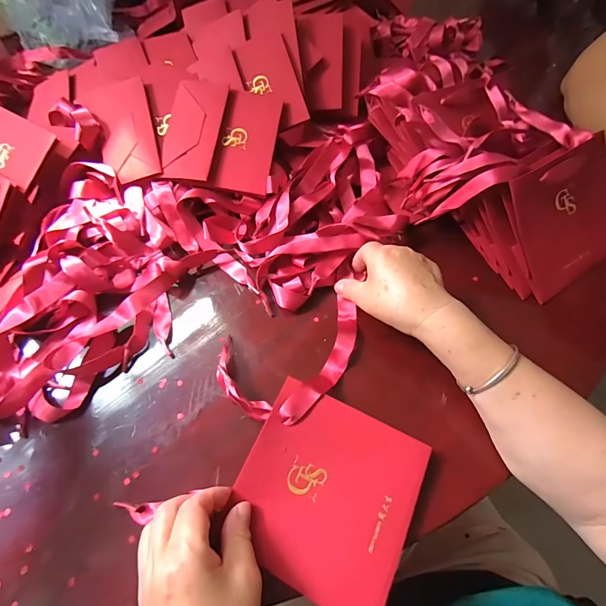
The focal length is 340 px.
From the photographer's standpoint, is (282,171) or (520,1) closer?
(282,171)

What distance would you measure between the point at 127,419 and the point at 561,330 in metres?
0.450

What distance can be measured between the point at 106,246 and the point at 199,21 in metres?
0.415

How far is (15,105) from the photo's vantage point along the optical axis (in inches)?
23.58

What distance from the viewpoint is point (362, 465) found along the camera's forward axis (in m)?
0.291

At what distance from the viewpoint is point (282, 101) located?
461mm

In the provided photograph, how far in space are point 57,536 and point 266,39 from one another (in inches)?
24.05

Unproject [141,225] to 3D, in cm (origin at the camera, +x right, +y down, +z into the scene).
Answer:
(-19.6, -9.4, 41.8)

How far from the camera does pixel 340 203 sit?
1.475 ft

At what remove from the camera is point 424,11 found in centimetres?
122.2

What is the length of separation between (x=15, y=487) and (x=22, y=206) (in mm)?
300

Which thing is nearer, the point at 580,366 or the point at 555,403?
the point at 555,403

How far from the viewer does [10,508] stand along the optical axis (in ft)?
0.969

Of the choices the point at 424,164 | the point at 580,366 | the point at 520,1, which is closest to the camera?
the point at 580,366

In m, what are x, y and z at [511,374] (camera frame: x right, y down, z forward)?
(0.167, 0.057, 0.275)

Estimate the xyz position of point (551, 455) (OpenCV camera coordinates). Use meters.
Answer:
(0.182, 0.112, 0.253)

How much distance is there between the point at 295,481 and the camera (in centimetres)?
28.9

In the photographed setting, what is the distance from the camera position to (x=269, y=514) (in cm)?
27.7

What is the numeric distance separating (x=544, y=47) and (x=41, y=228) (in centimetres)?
149.0

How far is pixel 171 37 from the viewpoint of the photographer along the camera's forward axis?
54.8 cm

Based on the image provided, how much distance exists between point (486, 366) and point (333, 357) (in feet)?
0.446

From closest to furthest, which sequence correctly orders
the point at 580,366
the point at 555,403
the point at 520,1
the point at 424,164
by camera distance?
the point at 555,403 → the point at 580,366 → the point at 424,164 → the point at 520,1

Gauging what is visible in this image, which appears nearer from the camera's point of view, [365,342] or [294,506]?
[294,506]
